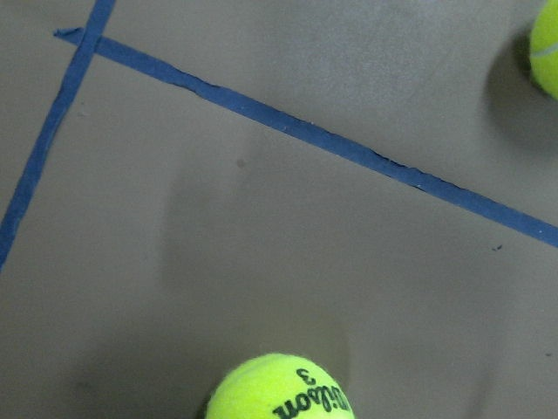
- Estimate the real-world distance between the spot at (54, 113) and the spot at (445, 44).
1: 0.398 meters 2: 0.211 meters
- 2
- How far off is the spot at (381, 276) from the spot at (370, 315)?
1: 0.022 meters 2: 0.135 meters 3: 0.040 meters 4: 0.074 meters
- 1
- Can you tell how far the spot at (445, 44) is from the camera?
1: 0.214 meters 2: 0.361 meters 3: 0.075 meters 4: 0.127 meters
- 1
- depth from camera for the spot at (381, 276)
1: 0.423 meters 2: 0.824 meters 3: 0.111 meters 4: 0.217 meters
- 4
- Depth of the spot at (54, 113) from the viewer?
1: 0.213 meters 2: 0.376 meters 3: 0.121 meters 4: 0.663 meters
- 1
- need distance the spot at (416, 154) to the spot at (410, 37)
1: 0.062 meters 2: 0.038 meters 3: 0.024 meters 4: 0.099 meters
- 1
